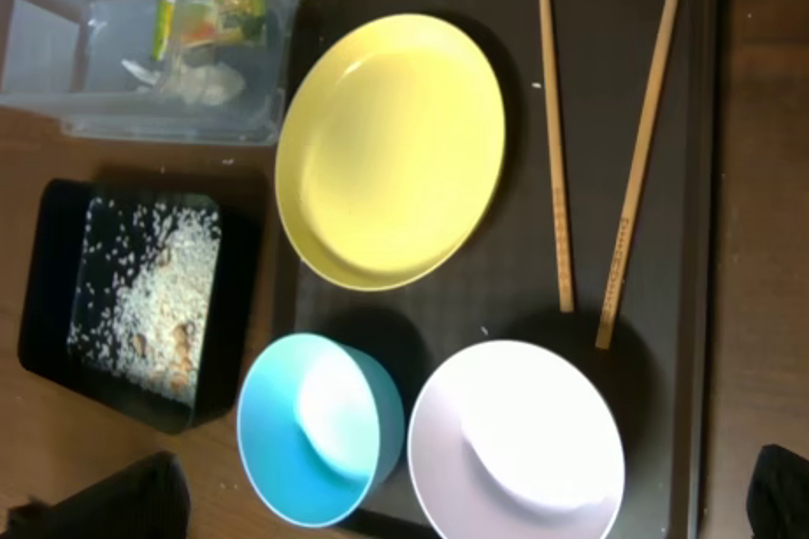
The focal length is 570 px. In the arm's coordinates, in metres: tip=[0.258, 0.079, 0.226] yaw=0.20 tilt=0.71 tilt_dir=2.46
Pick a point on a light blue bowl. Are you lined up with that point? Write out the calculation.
Light blue bowl: pixel (311, 492)
Where the gripper would land if it went straight down: (669, 397)
Gap right in the image ≈ -0.226 m
Gap up in the image ≈ -0.073 m
Image right, in the arm's axes = (cos(yaw), sin(yaw)) = (cos(0.20), sin(0.20)) = (0.980, 0.199)
Image up, in the arm's axes = (-sin(yaw), cos(yaw)) = (-0.199, 0.980)
Move = gap right · image right + gap up · image up = -0.226 · (0.980, 0.199) + (-0.073) · (-0.199, 0.980) = (-0.207, -0.117) m
Goal = tip + move = (0.258, 0.079) + (-0.207, -0.117) = (0.051, -0.038) m
Length of the move = √((-0.207)² + (-0.117)²) = 0.238 m
Lined up (within 0.02 m)? 0.238 ≥ 0.02, so no
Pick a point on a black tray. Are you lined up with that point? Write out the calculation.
Black tray: pixel (486, 299)
Where the gripper would land if it went straight down: (669, 397)
Gap right in the image ≈ -0.105 m
Gap up in the image ≈ 0.055 m
Image right, in the arm's axes = (cos(yaw), sin(yaw)) = (cos(0.20), sin(0.20)) = (0.980, 0.199)
Image up, in the arm's axes = (-sin(yaw), cos(yaw)) = (-0.199, 0.980)
Move = gap right · image right + gap up · image up = -0.105 · (0.980, 0.199) + 0.055 · (-0.199, 0.980) = (-0.114, 0.033) m
Goal = tip + move = (0.258, 0.079) + (-0.114, 0.033) = (0.144, 0.112) m
Length of the move = √((-0.114)² + 0.033²) = 0.119 m
Lined up (within 0.02 m)? 0.119 ≥ 0.02, so no
